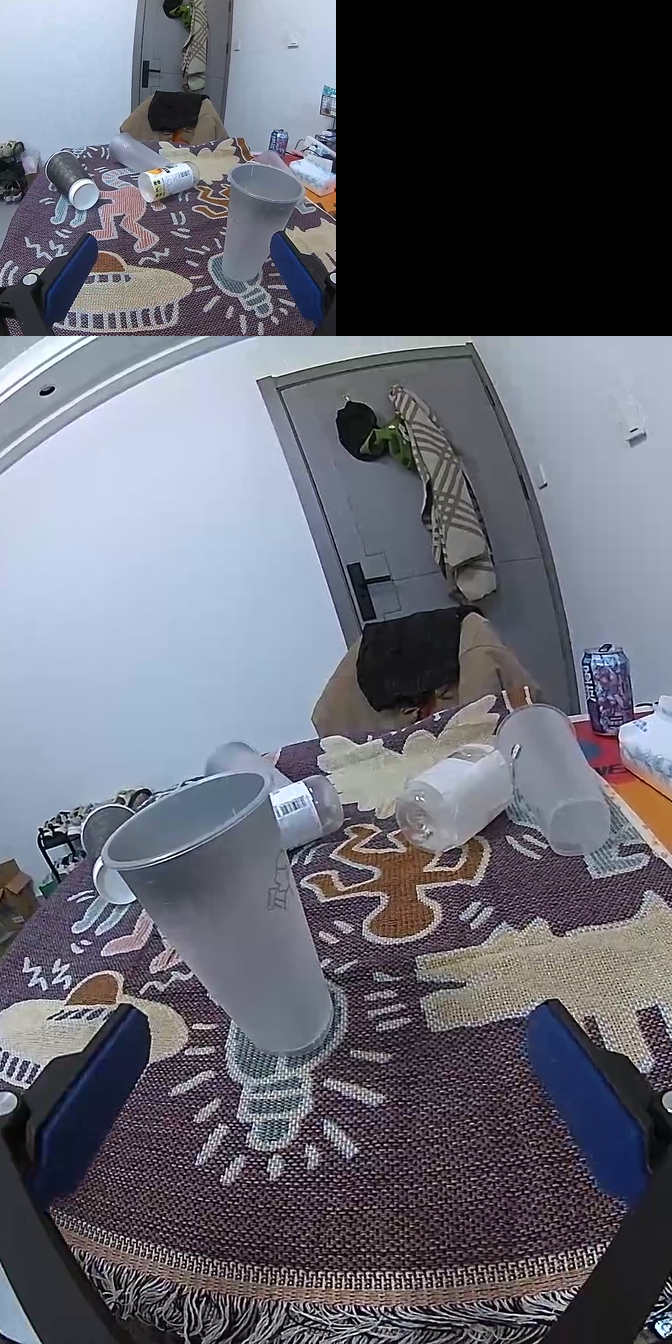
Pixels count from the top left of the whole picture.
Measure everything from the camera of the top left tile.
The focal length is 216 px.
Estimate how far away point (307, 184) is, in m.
0.55
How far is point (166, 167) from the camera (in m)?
0.45
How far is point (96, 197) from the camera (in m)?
0.40
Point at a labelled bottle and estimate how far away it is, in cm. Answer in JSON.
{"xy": [169, 180], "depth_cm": 43.2}
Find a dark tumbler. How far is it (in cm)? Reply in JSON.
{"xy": [71, 177], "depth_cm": 37.9}
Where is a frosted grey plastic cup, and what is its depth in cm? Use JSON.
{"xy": [257, 222], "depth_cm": 20.7}
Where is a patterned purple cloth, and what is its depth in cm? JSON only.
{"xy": [127, 320], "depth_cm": 20.1}
